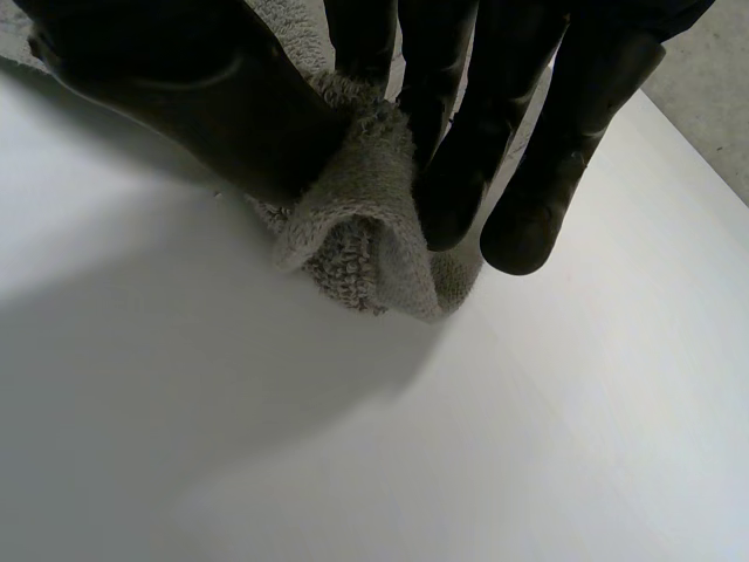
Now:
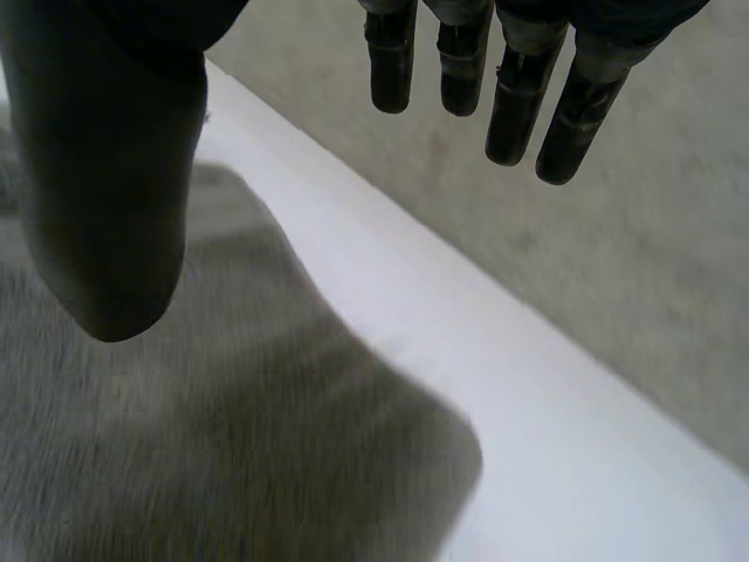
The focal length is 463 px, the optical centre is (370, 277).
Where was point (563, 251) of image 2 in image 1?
out of view
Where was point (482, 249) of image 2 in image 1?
out of view
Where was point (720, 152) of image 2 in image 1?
out of view
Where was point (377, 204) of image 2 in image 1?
out of view
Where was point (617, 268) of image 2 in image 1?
out of view
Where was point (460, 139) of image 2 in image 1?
out of view
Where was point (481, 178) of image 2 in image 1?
out of view
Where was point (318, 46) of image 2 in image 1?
out of view
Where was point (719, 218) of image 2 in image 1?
out of view
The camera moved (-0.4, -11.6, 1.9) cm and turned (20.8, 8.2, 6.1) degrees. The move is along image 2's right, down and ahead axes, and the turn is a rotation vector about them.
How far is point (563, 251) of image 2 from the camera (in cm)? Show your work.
Match in image 1: out of view, so can't triangulate
Depth by eye ≈ 61.9 cm
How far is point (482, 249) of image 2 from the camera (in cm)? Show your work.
Match in image 1: out of view, so can't triangulate
Depth by eye ≈ 67.2 cm
